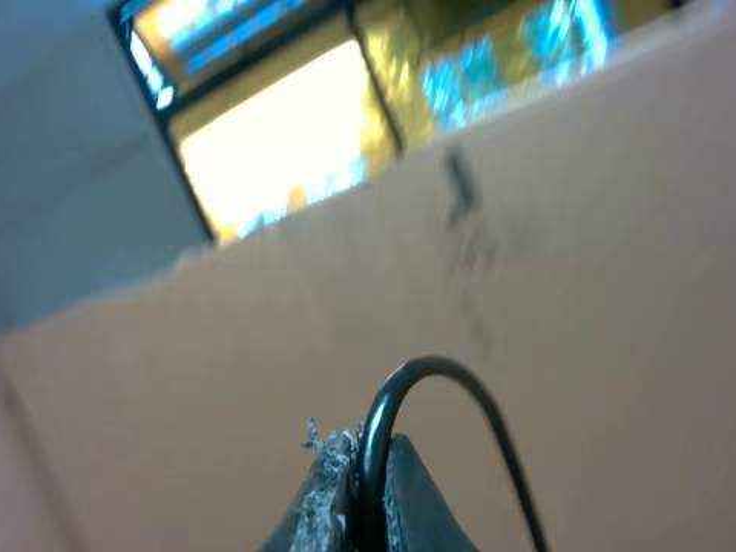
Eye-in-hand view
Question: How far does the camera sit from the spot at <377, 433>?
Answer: About 8.6cm.

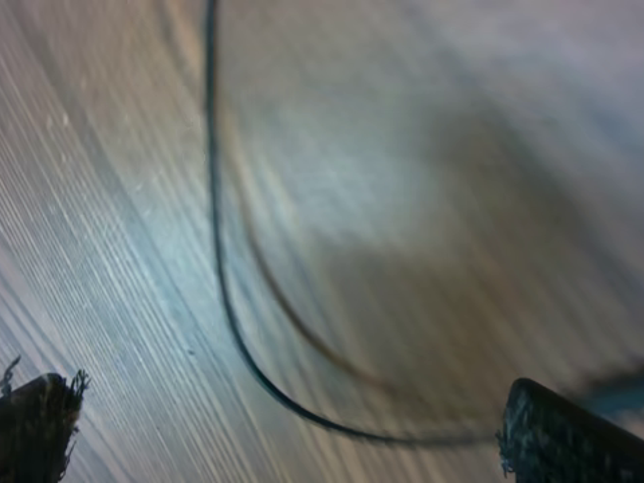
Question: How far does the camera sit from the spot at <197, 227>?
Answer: About 20.4cm.

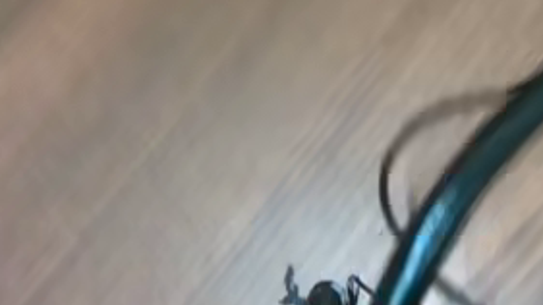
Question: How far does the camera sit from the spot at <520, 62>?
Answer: About 38.2cm.

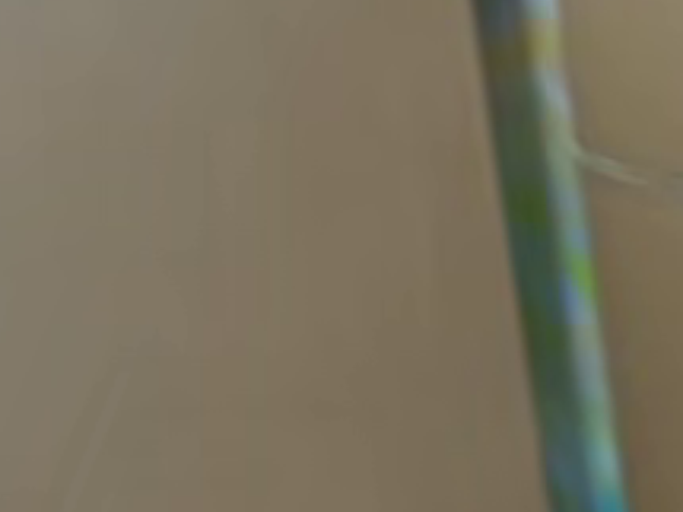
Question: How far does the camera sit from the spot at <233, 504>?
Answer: About 66.5cm.

